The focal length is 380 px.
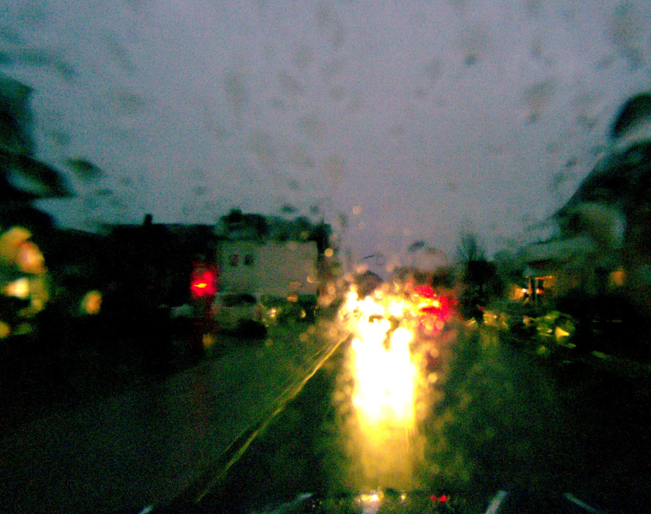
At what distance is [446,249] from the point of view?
103 feet

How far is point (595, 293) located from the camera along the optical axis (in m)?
17.3

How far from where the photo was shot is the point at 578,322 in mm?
9663

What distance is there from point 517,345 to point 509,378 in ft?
21.0

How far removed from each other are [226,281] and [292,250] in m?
5.82

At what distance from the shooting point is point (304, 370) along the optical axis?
28.5ft

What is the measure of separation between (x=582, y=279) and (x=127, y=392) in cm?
2147

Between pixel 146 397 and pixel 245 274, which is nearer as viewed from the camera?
pixel 146 397

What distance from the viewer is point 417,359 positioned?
993 centimetres

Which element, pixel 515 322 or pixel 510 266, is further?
pixel 510 266

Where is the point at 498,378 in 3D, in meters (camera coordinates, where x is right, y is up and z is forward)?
(3.63, -2.53, 7.24)

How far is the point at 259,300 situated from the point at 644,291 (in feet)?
56.2

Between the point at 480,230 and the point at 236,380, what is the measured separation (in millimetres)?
23253

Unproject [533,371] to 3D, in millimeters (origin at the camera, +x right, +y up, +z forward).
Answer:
(4865, -2659, 8014)

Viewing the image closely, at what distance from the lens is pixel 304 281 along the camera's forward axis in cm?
3133

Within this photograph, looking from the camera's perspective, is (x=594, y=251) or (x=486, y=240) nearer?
(x=594, y=251)

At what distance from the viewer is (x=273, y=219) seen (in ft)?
117

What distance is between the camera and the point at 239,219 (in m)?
35.1

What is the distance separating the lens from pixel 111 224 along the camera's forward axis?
35.6 metres

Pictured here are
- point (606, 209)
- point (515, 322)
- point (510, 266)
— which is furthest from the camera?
point (510, 266)

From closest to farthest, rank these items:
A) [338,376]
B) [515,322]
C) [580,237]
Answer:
[338,376] → [515,322] → [580,237]

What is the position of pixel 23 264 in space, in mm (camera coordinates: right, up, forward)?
(-10161, -373, 14514)

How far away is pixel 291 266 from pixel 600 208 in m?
21.7
